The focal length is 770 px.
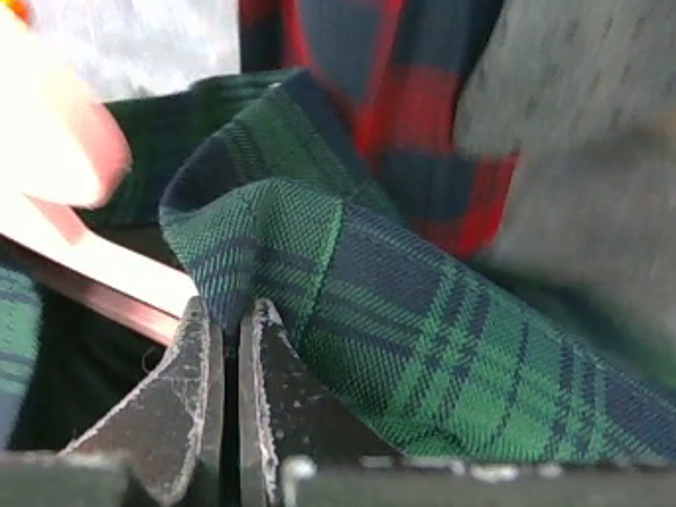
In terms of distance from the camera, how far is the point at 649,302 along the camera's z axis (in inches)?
17.56

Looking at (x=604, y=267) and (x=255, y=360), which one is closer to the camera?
(x=255, y=360)

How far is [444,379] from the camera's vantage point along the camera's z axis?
15.9cm

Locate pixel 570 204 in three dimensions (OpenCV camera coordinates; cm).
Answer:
(13.7, -3.0, 47.6)

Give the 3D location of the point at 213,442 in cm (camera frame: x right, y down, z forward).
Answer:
(-1.4, 2.1, 8.4)

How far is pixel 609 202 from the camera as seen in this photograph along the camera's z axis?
0.471 meters

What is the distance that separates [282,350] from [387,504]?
81mm

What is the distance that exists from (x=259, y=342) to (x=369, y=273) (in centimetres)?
4.8

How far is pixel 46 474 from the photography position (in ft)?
0.110

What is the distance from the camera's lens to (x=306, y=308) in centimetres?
15.7

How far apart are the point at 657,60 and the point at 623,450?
0.563ft

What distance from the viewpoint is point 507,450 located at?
158 mm

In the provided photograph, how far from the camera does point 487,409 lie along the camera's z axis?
15.9 centimetres

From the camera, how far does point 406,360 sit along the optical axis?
159 mm

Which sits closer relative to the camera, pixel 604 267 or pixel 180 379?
pixel 180 379

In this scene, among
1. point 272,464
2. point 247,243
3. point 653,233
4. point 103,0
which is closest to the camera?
point 272,464

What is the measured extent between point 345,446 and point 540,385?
8.8 centimetres

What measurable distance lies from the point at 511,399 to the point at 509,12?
132mm

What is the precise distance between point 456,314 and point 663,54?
16.9 centimetres

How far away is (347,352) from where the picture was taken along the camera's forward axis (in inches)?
6.21

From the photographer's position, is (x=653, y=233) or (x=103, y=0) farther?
(x=103, y=0)

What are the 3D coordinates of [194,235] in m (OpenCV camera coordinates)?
(-0.029, -0.004, 0.151)

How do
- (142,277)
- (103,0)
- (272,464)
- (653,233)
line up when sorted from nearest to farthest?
(272,464), (142,277), (653,233), (103,0)
